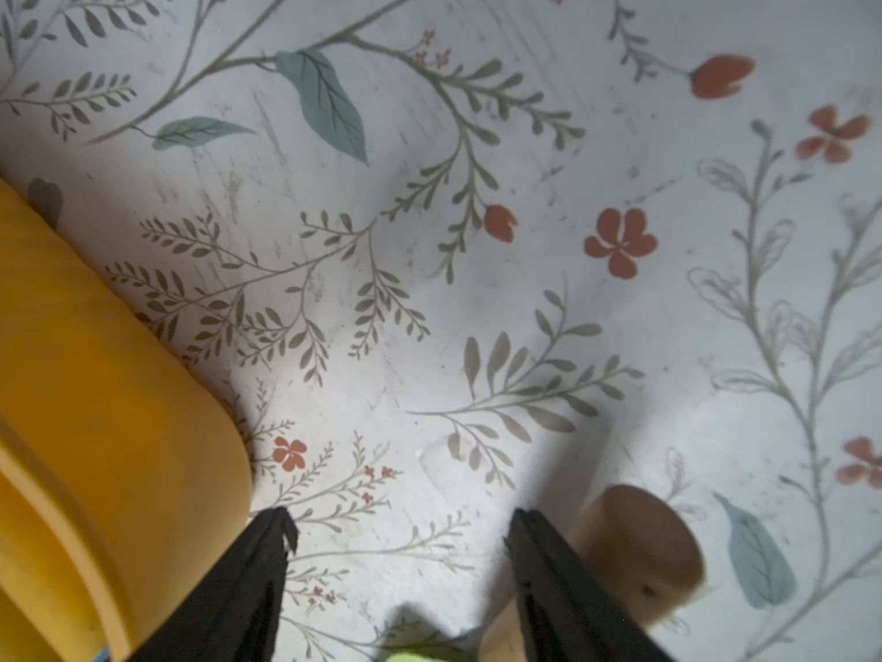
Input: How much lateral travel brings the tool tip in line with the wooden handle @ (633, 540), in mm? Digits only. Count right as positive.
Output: 49
